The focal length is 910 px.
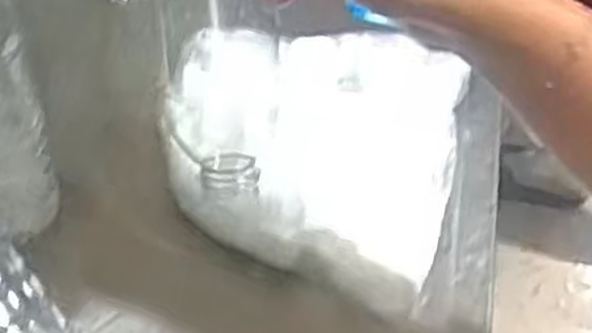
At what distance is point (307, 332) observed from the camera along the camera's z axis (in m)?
0.568

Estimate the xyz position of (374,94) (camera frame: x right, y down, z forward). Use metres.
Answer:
(0.056, -0.052, 0.664)

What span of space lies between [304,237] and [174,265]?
0.322 ft

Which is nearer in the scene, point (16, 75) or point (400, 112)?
point (16, 75)

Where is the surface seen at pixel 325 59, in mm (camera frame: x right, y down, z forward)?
(21, -79, 681)

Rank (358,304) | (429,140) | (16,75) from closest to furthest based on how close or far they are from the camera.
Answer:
(16,75) → (358,304) → (429,140)

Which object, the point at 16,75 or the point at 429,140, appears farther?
the point at 429,140

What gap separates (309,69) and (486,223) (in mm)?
172

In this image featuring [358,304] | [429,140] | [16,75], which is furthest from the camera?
[429,140]

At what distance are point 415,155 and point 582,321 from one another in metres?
1.104

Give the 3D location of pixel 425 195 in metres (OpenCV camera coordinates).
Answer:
(0.086, 0.020, 0.623)

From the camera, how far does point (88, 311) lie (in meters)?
0.567

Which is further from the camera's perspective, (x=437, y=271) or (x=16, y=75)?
(x=437, y=271)

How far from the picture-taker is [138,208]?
0.631 m

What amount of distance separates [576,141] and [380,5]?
0.103 m

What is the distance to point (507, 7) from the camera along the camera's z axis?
38.5 cm

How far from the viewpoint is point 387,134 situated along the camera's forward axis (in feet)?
2.151

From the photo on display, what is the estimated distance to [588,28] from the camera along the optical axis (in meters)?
0.388

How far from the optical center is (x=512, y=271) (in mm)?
1663

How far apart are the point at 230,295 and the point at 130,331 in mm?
69

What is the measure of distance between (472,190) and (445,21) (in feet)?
0.847

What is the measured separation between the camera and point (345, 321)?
572mm

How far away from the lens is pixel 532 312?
5.351 ft
